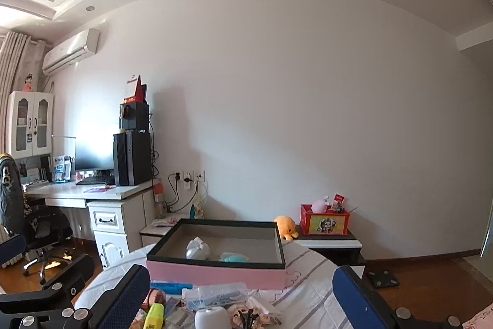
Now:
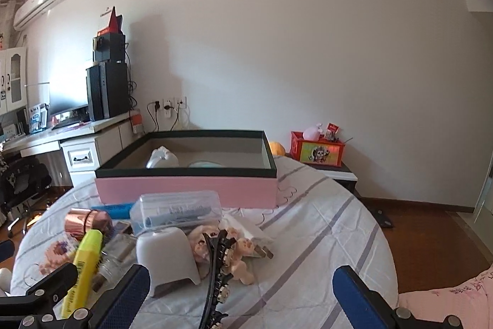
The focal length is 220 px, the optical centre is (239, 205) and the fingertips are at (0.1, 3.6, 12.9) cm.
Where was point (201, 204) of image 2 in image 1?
[234, 290]
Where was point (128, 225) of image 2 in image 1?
[179, 300]
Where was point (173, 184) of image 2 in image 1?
[210, 272]
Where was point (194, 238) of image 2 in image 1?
[231, 312]
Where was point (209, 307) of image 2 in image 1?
out of view
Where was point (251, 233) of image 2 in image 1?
[267, 309]
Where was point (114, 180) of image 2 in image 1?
[162, 264]
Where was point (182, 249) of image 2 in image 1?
[224, 319]
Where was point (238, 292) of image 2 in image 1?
out of view
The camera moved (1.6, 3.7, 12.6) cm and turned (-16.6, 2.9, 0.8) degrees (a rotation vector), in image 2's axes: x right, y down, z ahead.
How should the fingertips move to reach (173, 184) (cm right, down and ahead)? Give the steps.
In image 1: (210, 272)
Lens distortion: small
With the camera's turn undone = (210, 272) rotated by (16.6, -2.9, -0.8) degrees = (201, 207)
Parallax in x = 201 - 173 = 28 px
Pixels from centre = 201 - 239 = -38 px
Depth = (focal length * move right - pixels from centre * move ahead) / parallax = (220 * 1.6 - (-38) * 12.6) / 28 = (352 - (-478.8)) / 28 = 830.8 / 28 = 29.7 cm
Right of the camera: about -9.2 cm
Down from the camera: about -2.9 cm
From the fingertips = (right, down, depth) - fingertips = (-9.2, -2.9, 29.7) - (0.1, 3.6, 12.9) = (-9.3, -6.5, 16.8) cm
Between the fingers? no
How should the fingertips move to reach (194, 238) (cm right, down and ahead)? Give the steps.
In image 1: (231, 312)
Lens distortion: small
With the camera's turn undone = (231, 312) rotated by (16.6, -2.9, -0.8) degrees = (222, 242)
Parallax in x = 222 - 194 = 28 px
Pixels from centre = 222 - 239 = -17 px
Depth = (focal length * move right - pixels from centre * move ahead) / parallax = (220 * 1.6 - (-17) * 12.6) / 28 = (352 - (-214.2)) / 28 = 566.2 / 28 = 20.2 cm
Right of the camera = (x - centre x) * depth / focal length = (194 - 239) * 20.2 / 220 = -4.1 cm
Down from the camera = (y - centre y) * depth / focal length = (238 - 205) * 20.2 / 220 = 3.0 cm
From the fingertips = (right, down, depth) - fingertips = (-4.1, 3.0, 20.2) - (0.1, 3.6, 12.9) = (-4.2, -0.6, 7.3) cm
Between the fingers? no
